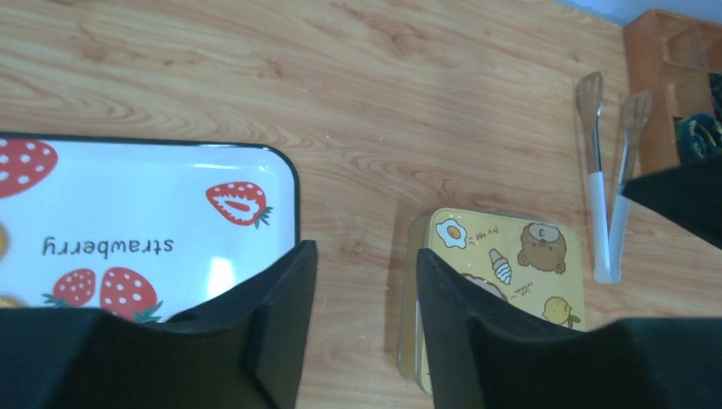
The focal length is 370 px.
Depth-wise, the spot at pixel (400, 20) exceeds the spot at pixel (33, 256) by 15.4 cm.
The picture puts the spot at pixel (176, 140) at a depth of 37.9 cm.
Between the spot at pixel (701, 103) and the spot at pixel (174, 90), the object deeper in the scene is the spot at pixel (701, 103).
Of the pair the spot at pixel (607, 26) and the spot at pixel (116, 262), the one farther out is the spot at pixel (607, 26).
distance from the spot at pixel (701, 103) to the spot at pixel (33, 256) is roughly 85.1 cm
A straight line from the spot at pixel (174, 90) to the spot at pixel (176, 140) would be 5.7 cm long.
